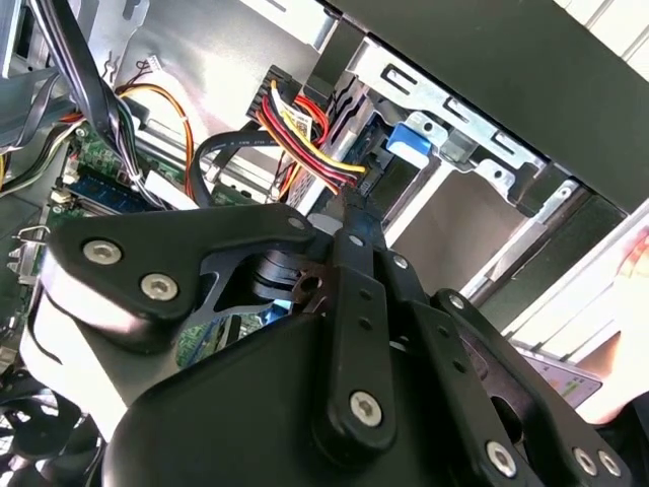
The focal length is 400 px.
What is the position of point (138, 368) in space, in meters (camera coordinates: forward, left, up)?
(0.069, 0.032, -0.022)

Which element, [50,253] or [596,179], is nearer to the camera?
[50,253]

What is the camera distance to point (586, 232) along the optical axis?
0.15 meters

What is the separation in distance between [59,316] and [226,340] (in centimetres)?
25.7

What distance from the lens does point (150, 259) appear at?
78 mm

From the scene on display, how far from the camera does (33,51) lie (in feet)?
0.88

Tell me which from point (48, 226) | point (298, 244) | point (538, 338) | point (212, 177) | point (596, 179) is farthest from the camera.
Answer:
point (538, 338)

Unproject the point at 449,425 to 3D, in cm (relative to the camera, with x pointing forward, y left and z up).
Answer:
(7.1, -2.3, -3.3)

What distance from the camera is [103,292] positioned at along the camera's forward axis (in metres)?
0.07

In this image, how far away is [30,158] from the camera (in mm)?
305

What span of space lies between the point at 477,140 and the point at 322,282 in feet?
0.27

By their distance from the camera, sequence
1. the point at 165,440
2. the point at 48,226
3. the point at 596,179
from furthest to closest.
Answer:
the point at 48,226 → the point at 596,179 → the point at 165,440

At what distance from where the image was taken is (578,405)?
0.47m

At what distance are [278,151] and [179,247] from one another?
0.24 meters

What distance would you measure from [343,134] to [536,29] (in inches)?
3.06

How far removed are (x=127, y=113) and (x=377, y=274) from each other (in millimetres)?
187

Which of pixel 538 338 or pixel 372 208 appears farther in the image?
pixel 538 338

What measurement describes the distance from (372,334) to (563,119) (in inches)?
4.22

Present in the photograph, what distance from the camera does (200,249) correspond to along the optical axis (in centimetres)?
8.7

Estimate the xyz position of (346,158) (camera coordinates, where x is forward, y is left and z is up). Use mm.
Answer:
(169, -10, 35)

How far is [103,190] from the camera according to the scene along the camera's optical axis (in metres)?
0.30

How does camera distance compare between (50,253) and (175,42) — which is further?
(175,42)

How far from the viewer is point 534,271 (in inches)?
6.46
